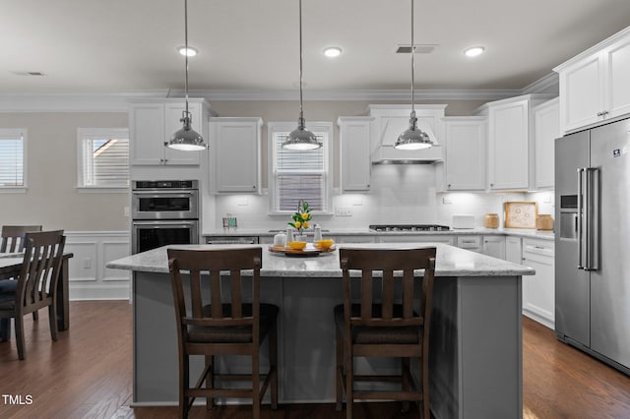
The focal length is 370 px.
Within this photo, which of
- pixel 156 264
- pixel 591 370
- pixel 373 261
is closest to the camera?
pixel 373 261

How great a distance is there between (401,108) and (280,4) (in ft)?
7.51

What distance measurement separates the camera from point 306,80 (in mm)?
4637

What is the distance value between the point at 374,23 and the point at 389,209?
256 centimetres

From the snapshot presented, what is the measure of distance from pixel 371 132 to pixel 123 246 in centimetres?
373

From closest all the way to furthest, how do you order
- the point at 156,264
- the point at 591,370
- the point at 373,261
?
the point at 373,261 → the point at 156,264 → the point at 591,370

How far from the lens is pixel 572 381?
104 inches

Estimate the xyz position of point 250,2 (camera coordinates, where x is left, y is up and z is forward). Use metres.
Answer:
(0.51, 1.63, 2.92)

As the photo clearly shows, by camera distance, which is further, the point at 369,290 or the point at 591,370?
the point at 591,370

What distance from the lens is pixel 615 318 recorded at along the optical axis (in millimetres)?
2768

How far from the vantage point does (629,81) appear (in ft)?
9.04

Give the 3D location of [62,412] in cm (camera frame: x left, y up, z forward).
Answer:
(155, -125, 227)

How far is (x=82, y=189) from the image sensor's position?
5.15 meters

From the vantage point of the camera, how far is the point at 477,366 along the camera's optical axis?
6.34 feet

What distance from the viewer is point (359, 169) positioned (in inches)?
189

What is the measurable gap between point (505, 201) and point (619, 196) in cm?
240

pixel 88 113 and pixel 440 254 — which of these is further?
pixel 88 113

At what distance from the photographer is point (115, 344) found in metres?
3.41

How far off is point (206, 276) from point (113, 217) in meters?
3.56

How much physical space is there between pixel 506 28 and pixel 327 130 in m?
2.38

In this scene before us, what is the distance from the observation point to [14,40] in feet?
11.6

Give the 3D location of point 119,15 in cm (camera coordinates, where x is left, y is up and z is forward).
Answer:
(163, 162, 309)
